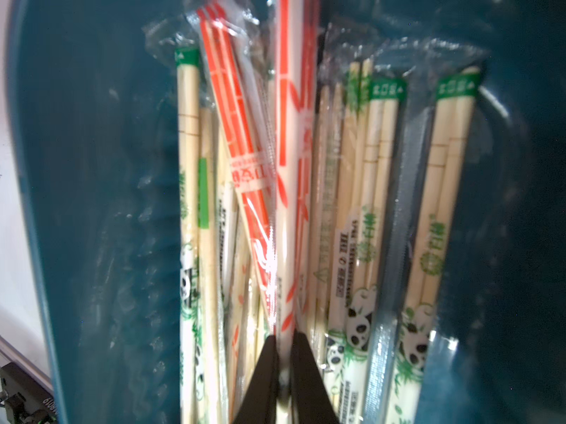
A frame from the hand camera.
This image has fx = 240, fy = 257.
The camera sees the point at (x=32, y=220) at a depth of eight centimetres.
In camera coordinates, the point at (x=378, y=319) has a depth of ten centimetres.
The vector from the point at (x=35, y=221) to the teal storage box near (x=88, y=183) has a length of two centimetres.
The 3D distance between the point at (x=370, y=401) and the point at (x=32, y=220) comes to fifteen centimetres.
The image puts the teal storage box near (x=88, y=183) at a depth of nine centimetres.
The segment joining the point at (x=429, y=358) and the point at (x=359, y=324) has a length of three centimetres.
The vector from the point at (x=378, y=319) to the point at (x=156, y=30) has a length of thirteen centimetres.
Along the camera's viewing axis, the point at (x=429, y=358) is ten centimetres out.
